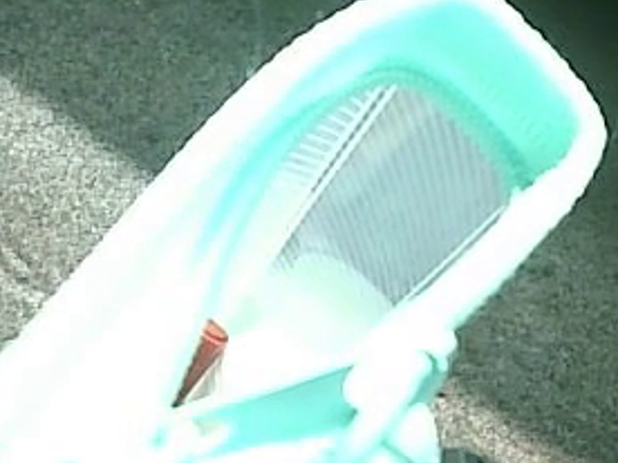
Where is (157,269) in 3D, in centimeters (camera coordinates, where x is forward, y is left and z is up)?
(11.4, 1.6, -0.4)

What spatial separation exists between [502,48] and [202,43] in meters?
0.225

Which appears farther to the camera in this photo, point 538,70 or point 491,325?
point 491,325

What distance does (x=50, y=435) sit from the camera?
0.103 metres

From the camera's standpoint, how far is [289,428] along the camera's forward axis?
11.2 centimetres

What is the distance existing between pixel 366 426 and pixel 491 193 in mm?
40

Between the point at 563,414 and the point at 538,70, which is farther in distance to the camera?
the point at 563,414

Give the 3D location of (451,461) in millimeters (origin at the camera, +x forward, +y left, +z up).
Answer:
(121, -17, -28)

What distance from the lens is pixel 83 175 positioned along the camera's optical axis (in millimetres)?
325

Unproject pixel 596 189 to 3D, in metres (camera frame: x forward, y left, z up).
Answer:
(0.315, -0.091, 0.014)

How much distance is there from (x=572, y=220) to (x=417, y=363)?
0.687 ft

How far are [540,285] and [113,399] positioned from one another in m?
0.216

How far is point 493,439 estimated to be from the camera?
0.287m

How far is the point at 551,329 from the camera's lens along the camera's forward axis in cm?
30.0

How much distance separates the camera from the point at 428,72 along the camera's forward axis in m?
0.129

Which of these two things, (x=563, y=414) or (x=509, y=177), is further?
(x=563, y=414)

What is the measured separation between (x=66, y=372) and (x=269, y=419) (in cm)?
2.2

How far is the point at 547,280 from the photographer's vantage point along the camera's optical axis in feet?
1.001

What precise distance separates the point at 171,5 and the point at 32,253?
0.312 ft

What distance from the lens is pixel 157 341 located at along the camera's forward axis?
0.374 ft

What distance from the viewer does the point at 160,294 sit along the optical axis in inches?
4.51
